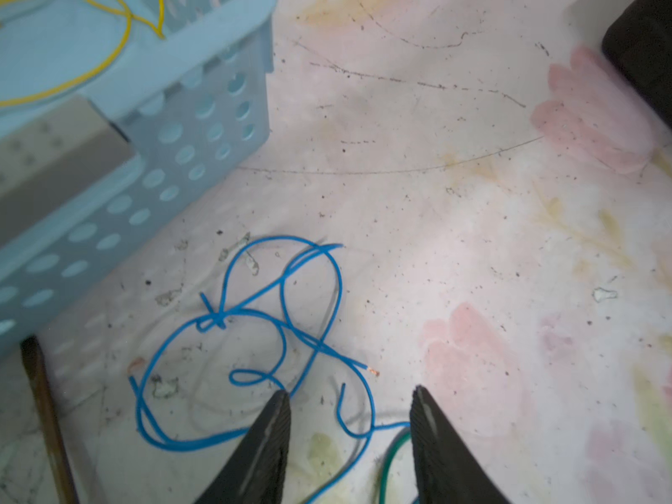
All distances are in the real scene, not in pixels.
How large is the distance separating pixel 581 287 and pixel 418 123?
0.14 metres

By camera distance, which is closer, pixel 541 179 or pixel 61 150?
pixel 61 150

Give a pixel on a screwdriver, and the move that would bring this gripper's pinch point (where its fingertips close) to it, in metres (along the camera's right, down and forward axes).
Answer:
(42, 393), offset (-0.126, 0.007, 0.029)

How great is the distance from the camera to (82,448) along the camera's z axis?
0.412ft

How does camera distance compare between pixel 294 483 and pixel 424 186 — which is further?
pixel 424 186

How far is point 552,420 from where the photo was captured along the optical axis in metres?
0.15

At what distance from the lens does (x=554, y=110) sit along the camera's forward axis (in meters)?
0.20

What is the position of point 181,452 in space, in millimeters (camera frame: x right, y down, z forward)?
(-67, 82, 129)

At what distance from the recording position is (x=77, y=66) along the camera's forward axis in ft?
0.51

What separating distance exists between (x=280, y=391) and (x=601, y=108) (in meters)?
0.28

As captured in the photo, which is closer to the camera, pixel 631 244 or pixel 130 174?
pixel 130 174

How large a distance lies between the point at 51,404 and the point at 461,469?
160 mm

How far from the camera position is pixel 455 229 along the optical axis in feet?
0.55

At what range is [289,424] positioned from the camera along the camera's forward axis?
96 mm

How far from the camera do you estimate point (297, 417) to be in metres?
0.14

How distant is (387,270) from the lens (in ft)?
0.51

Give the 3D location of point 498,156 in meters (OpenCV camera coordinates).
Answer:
(0.108, -0.060, 0.181)

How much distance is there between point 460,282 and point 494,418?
0.07m
